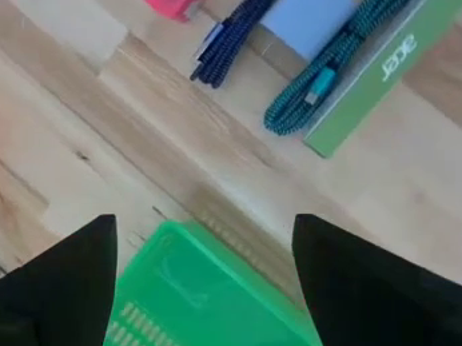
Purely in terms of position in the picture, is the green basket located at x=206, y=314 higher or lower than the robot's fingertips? The green basket located at x=206, y=314 is lower in the picture.
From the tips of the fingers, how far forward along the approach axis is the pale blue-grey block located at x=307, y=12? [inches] Still 7.2 in.
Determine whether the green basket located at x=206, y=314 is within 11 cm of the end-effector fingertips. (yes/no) no
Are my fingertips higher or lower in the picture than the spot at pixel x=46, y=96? In the picture, the fingertips appear lower than the spot at pixel x=46, y=96.
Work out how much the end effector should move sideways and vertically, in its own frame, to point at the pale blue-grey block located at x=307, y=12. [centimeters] It's 7.3 cm to the right and 4.9 cm up in the gripper's frame.
